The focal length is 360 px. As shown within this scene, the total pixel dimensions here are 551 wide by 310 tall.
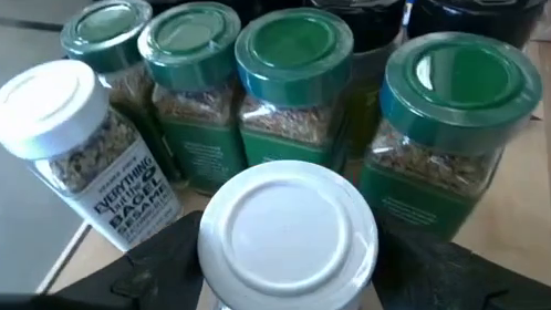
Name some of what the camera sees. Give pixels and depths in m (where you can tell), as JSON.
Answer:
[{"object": "white-lidded clear spice jar", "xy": [287, 249]}, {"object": "green-lidded jars", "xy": [297, 81], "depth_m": 0.124}]

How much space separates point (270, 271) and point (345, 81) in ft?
0.26

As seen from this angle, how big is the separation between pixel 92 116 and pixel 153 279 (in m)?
0.09

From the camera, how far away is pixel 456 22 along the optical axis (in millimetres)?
133

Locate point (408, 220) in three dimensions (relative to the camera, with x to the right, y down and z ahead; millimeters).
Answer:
(55, 28, 153)

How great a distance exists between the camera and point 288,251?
0.08 meters

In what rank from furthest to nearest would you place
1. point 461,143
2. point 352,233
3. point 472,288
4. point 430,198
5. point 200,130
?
point 200,130 → point 430,198 → point 461,143 → point 352,233 → point 472,288

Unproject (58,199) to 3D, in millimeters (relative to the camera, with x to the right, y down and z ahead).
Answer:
(-811, 167, 1271)

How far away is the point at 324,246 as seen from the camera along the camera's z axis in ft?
0.28

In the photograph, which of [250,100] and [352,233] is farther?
[250,100]

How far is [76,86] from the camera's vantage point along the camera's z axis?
0.13m

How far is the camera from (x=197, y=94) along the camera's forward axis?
15.2 cm

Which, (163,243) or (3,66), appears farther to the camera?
(3,66)

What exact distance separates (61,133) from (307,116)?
9.2 centimetres

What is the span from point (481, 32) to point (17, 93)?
0.18 metres

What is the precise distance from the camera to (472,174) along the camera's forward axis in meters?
0.12

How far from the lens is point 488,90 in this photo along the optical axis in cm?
11.2

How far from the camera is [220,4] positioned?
155 millimetres
